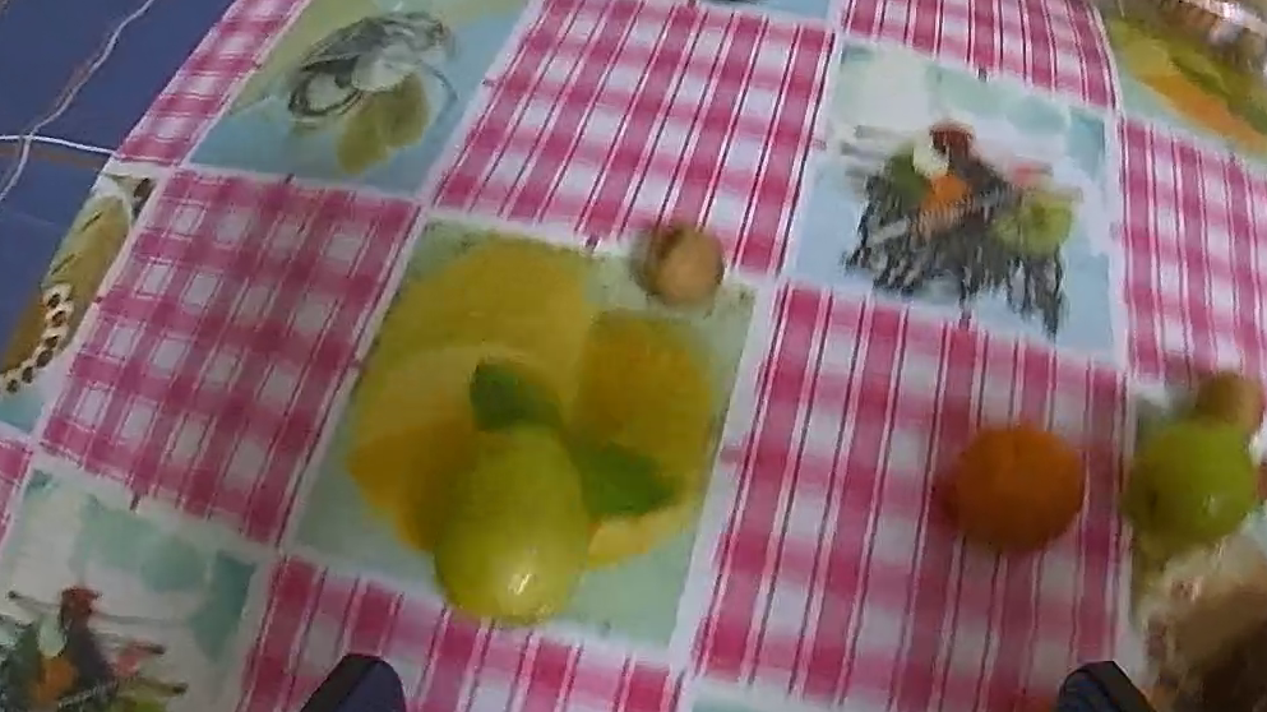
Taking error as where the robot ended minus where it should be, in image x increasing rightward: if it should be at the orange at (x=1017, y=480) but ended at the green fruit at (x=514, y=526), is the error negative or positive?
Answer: negative
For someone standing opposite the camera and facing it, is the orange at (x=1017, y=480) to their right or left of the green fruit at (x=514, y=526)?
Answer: left
